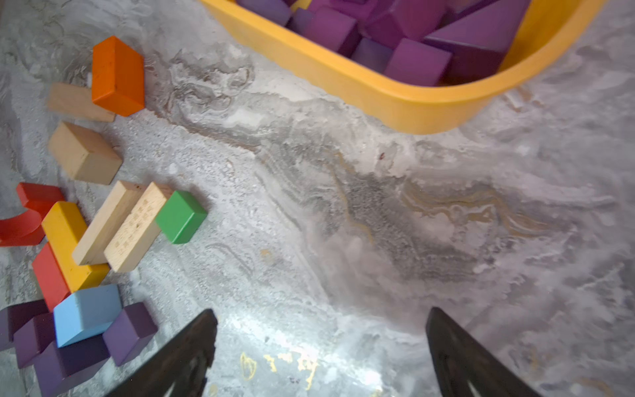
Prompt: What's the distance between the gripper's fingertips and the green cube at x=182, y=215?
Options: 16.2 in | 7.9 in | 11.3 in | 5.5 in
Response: 5.5 in

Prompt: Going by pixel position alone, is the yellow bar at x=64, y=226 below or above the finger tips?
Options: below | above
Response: above

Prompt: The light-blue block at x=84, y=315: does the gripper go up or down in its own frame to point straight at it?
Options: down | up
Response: down

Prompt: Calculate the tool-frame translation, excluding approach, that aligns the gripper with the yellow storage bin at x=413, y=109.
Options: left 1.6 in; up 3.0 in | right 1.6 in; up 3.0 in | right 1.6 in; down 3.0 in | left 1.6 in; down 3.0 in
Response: right 1.6 in; up 3.0 in

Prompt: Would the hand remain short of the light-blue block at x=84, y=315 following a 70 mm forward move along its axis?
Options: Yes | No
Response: No

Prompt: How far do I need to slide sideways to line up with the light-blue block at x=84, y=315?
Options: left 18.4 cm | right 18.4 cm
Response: left 18.4 cm

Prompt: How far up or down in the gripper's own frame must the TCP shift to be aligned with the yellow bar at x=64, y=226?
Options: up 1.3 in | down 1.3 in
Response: down 1.3 in

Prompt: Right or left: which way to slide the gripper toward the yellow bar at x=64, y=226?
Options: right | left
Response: left

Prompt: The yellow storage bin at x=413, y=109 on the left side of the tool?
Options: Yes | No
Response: No

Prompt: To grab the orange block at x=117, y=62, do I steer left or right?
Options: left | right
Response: left

